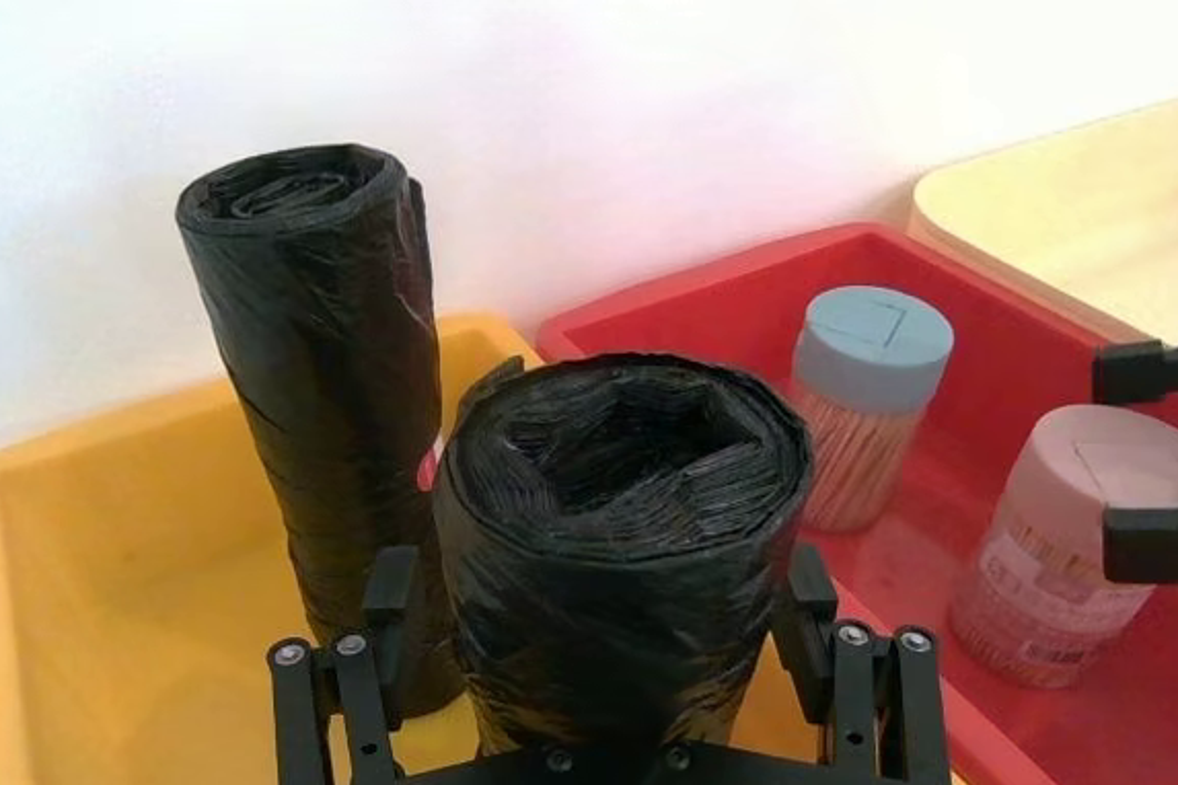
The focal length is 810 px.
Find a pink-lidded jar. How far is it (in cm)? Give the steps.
Location: (1037, 611)
Opposite edges: (979, 658), (1162, 421)
Size in pixels = sqrt((1162 - 979)^2 + (658 - 421)^2) = 299 px
Actual size: about 9.3 cm
Distance = focal length * actual size / size in pixels = 810 * 9.3 / 299 = 25.2 cm
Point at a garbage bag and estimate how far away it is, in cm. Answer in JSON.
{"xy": [307, 241], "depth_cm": 15.3}
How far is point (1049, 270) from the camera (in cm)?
48.7
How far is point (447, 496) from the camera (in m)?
0.12
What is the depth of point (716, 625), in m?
0.12
